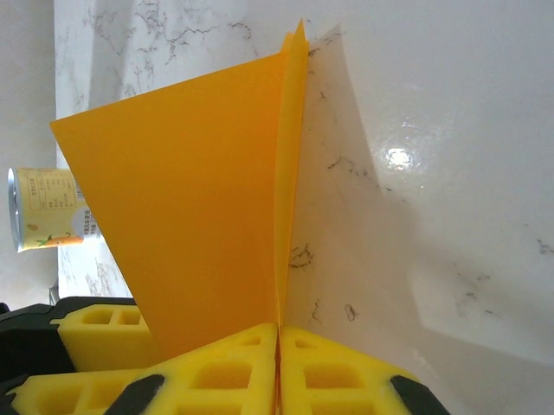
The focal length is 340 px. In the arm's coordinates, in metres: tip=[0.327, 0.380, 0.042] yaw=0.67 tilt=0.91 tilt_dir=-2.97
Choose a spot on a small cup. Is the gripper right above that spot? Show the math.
Small cup: at (43, 220)
Going straight down, the gripper lands at: (343, 317)
Error right in the image ≈ -0.274 m
Error up in the image ≈ 0.019 m
Image right, in the arm's axes = (cos(yaw), sin(yaw)) = (cos(0.67), sin(0.67)) = (0.784, 0.621)
Image up, in the arm's axes = (-sin(yaw), cos(yaw)) = (-0.621, 0.784)
Move = error right * image right + error up * image up = -0.274 * (0.784, 0.621) + 0.019 * (-0.621, 0.784) = (-0.227, -0.155) m
Target = tip + move = (0.327, 0.380) + (-0.227, -0.155) = (0.100, 0.225) m
Distance to move = sqrt((-0.227)^2 + (-0.155)^2) = 0.275 m
Lined up (within 0.02 m)? 0.275 >= 0.02, so no
